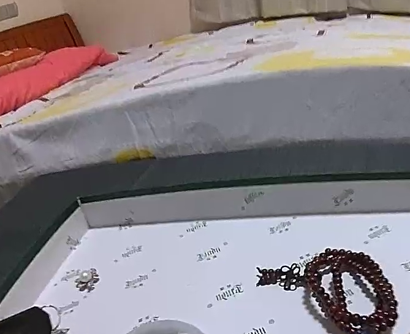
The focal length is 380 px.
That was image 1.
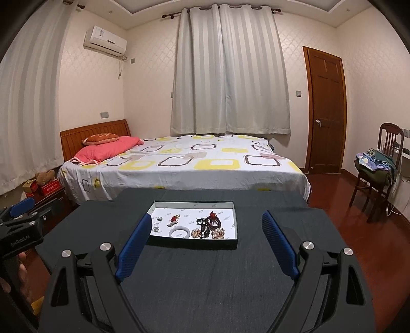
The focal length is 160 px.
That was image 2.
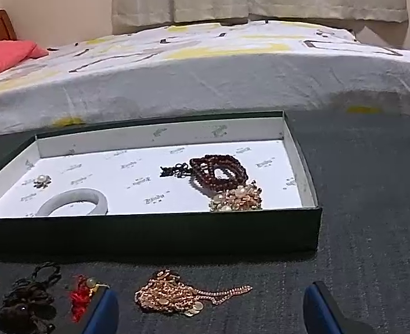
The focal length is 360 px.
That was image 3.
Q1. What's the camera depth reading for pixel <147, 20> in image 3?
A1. 1948 mm

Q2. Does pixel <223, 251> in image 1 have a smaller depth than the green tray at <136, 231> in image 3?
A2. No

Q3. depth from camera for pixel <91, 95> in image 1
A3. 820 mm

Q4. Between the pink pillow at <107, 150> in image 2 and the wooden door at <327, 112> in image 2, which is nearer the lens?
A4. The pink pillow

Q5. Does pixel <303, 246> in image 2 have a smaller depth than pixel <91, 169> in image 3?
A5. Yes

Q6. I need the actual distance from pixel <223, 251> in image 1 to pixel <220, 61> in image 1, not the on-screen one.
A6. 574 mm

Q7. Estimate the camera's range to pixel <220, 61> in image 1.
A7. 775 mm

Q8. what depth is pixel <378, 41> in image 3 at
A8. 1828 mm

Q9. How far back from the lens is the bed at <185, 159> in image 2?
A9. 1089 mm

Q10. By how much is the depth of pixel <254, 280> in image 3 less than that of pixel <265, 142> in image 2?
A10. 1550 mm

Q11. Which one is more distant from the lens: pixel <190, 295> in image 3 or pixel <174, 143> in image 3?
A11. Pixel <174, 143> in image 3

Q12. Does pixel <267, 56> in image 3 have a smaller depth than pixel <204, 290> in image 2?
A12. No

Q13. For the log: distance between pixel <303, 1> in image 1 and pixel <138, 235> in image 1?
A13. 1679 mm

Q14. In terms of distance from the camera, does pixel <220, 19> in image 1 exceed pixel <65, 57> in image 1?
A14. Yes

